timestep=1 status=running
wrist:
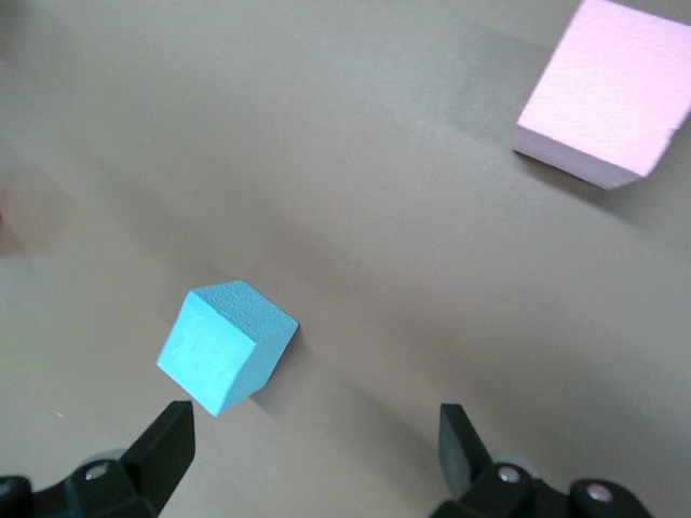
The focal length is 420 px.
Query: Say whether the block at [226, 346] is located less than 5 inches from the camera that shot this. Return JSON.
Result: {"value": false}
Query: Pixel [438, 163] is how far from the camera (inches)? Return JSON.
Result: {"value_in": 10.7}
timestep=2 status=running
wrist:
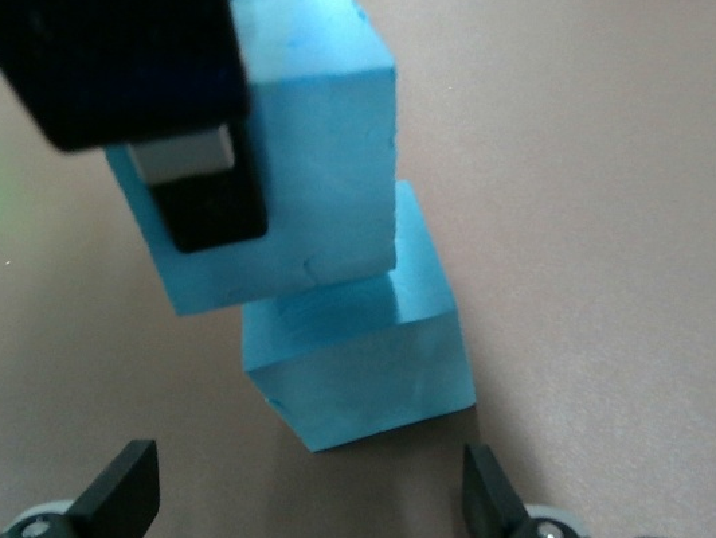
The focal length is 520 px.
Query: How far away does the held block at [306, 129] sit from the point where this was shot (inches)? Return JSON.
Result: {"value_in": 3.9}
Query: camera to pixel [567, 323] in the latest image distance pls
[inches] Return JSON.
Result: {"value_in": 7.7}
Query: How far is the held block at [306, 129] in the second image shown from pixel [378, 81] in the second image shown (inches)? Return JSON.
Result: {"value_in": 0.6}
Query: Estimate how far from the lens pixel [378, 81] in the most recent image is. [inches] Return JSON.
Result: {"value_in": 3.8}
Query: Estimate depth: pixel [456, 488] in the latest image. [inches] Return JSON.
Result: {"value_in": 6.7}
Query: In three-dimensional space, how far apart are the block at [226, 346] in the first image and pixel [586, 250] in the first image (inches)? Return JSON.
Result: {"value_in": 9.1}
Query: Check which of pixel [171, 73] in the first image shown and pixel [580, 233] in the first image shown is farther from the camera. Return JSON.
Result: {"value": "pixel [171, 73] in the first image shown"}
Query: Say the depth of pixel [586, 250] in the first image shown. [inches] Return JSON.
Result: {"value_in": 9.7}
